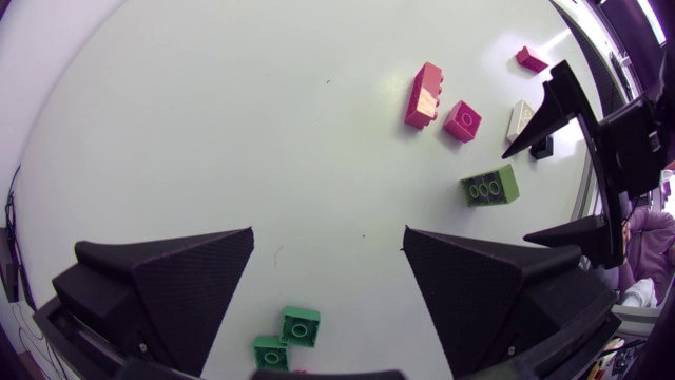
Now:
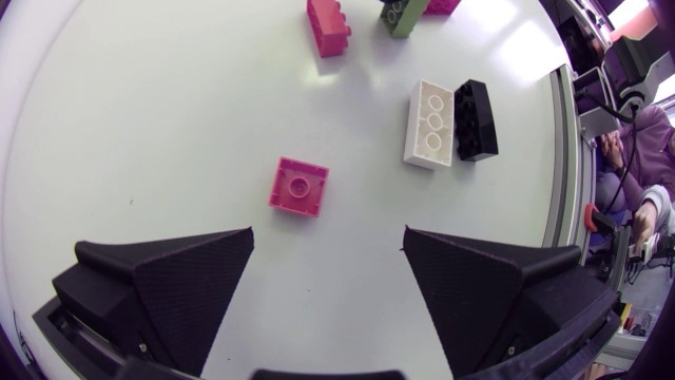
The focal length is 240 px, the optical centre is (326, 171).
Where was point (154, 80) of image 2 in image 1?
[364, 17]
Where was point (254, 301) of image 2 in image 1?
[412, 185]
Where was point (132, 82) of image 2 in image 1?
[341, 8]
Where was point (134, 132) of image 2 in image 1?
[343, 40]
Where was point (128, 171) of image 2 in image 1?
[331, 61]
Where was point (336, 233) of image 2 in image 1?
[470, 160]
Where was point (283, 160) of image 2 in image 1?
[461, 102]
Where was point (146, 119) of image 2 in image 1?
[356, 37]
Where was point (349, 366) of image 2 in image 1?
hidden
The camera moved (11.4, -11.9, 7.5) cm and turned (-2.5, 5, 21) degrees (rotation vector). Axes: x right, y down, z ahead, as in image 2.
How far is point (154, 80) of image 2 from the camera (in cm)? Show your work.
Match in image 1: (364, 17)
Lens distortion: too large to triangulate
Estimated depth ~ 17.0 cm
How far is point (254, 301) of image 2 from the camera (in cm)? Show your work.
Match in image 1: (412, 185)
Lens distortion: too large to triangulate
Estimated depth ~ 15.3 cm
